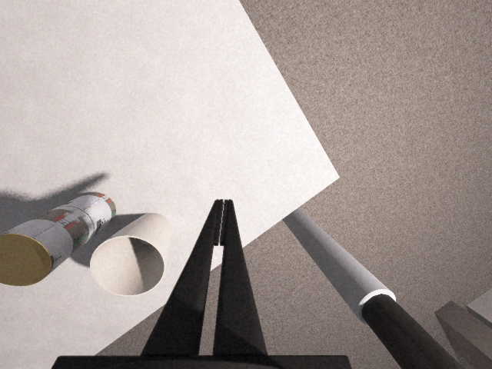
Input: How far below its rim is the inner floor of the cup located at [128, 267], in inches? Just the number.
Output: 4
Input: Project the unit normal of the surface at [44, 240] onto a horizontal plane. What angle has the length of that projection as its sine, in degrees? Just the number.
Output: 90
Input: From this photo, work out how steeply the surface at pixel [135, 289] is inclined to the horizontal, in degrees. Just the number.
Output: 85
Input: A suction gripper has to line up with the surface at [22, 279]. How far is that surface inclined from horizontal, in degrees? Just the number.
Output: 0
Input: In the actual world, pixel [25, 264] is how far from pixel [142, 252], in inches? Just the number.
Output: 5
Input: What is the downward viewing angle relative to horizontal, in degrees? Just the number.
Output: 73
